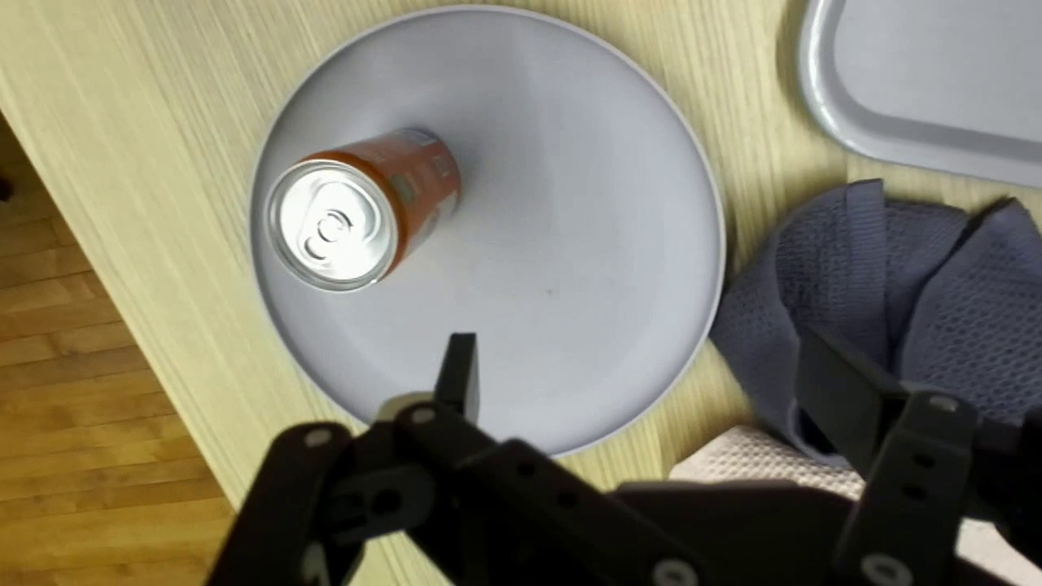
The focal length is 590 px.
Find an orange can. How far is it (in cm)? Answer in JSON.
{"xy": [360, 202], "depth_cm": 22.9}
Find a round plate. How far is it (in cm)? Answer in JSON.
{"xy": [570, 267], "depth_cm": 33.7}
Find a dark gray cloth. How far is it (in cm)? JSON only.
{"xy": [873, 269], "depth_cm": 29.7}
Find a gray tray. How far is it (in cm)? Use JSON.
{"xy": [921, 70], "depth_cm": 28.4}
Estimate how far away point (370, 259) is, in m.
0.236
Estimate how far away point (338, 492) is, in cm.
9.8
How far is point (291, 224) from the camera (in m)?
0.236
